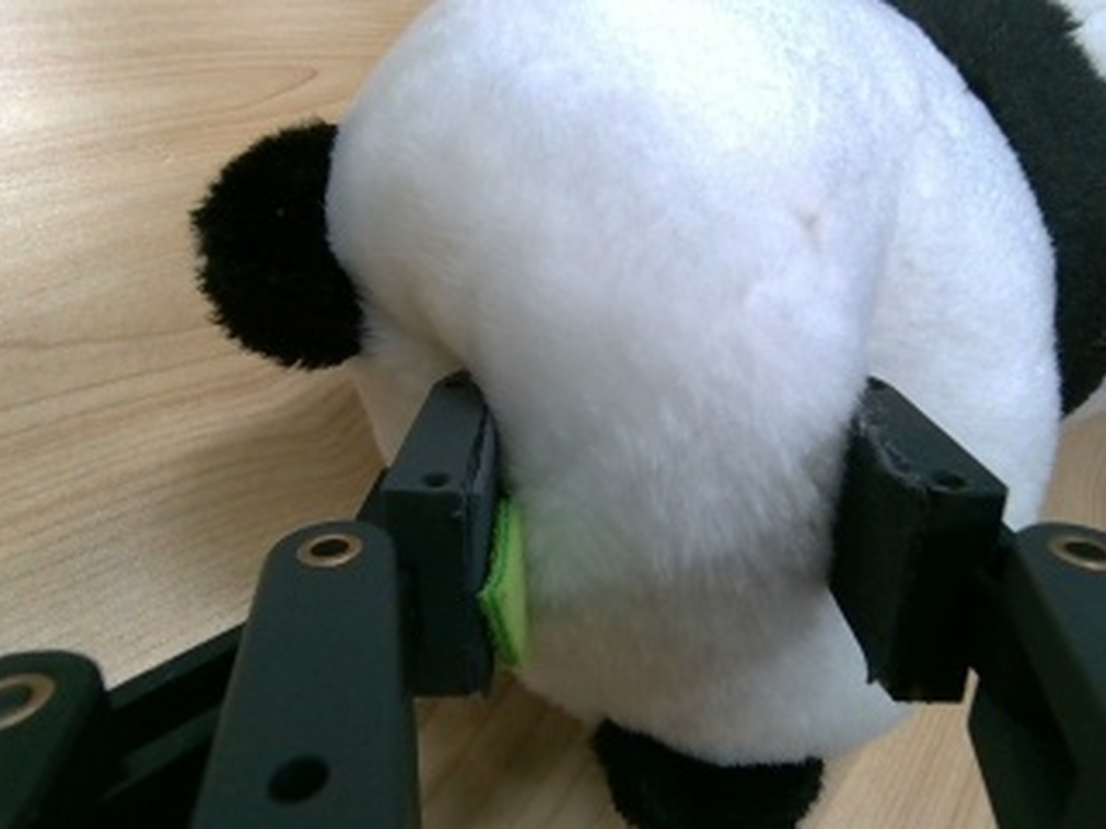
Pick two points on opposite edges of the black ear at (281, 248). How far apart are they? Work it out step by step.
Physical size ≈ 1.8 cm
Opposite edges: (205, 259), (325, 243)
Apparent size = √((325 - 205)² + (259 - 243)²) = 121 px
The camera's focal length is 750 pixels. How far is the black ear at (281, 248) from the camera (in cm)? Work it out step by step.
Depth = focal length × physical size / apparent size = 750 × 1.8 / 121 = 11.2 cm
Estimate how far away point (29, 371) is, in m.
0.138
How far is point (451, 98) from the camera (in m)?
0.101
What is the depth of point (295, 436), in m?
0.152
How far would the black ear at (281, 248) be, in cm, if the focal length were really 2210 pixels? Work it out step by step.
Depth = focal length × physical size / apparent size = 2210 × 1.8 / 121 = 32.9 cm
